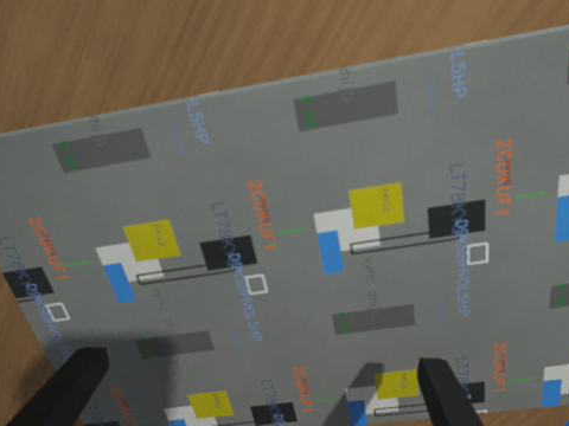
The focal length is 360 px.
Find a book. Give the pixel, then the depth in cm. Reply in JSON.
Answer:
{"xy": [317, 234], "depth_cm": 11.0}

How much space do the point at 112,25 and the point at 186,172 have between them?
0.149 ft

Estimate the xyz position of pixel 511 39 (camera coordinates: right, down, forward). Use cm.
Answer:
(5.7, -4.3, 8.8)

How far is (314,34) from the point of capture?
0.331 ft

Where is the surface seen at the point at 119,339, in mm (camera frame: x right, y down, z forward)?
(-58, 44, 130)

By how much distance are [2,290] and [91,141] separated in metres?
0.08

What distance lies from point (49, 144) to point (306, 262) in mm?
82

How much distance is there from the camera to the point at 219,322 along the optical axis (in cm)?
12.5

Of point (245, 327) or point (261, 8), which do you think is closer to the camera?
point (261, 8)

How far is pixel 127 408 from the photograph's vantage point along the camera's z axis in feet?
0.47

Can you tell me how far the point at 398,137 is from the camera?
0.10 metres

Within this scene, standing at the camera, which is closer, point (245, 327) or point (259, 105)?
point (259, 105)

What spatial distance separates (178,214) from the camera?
111 millimetres

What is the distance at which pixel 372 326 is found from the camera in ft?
0.40

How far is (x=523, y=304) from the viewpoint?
0.375 feet

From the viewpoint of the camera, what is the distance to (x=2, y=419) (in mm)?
166

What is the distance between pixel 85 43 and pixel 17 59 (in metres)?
0.02
